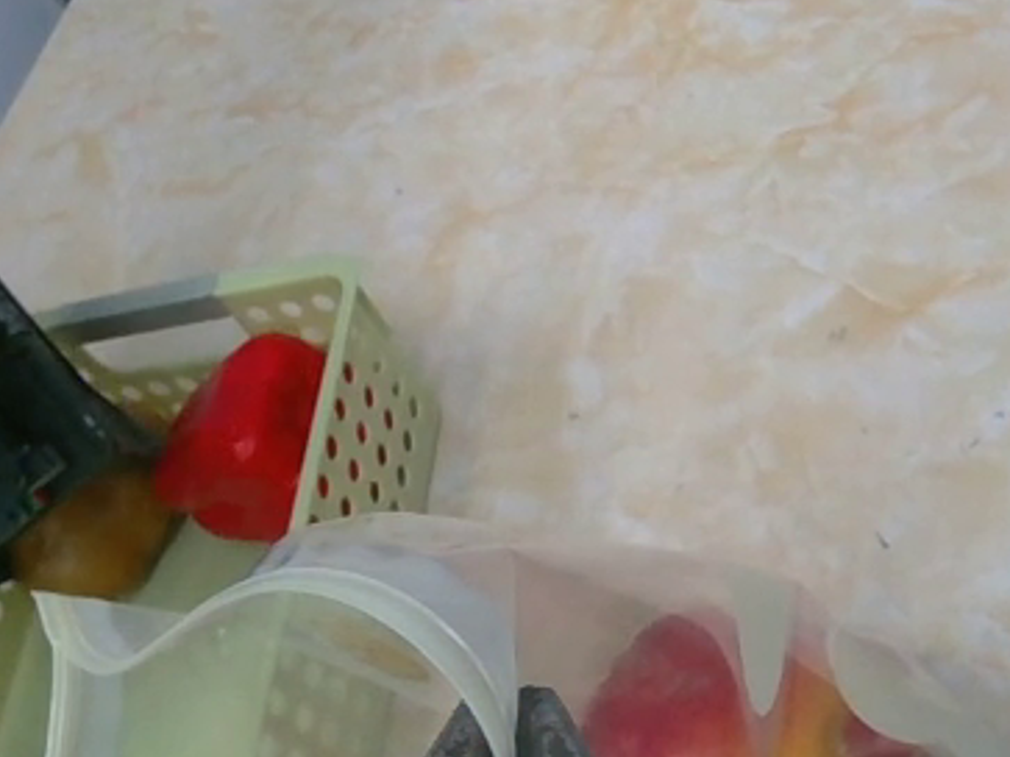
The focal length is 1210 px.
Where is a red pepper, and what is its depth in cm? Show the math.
Location: (246, 421)
Edge pixels: (215, 532), (255, 339)
Apparent size = sqrt((255 - 215)^2 + (532 - 339)^2) = 197 px
Actual size ≈ 7.3 cm
Depth = focal length * actual size / apparent size = 1210 * 7.3 / 197 = 44.8 cm
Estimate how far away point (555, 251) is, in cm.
49.8
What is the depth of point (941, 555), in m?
0.38
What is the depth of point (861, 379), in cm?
41.5
